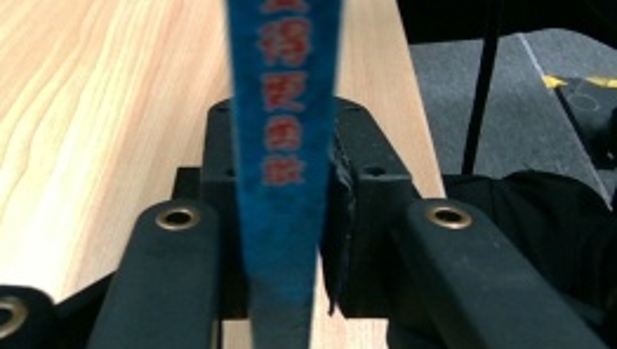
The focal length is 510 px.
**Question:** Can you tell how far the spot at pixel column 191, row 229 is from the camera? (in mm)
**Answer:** 72 mm

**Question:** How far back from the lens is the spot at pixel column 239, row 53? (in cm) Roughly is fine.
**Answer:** 5 cm

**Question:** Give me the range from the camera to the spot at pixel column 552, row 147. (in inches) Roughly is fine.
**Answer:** 44 in

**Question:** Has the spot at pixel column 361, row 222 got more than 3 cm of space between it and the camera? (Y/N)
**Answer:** Y

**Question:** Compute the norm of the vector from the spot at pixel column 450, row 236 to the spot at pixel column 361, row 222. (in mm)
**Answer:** 14 mm

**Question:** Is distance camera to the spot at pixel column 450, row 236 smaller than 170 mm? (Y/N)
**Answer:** Y

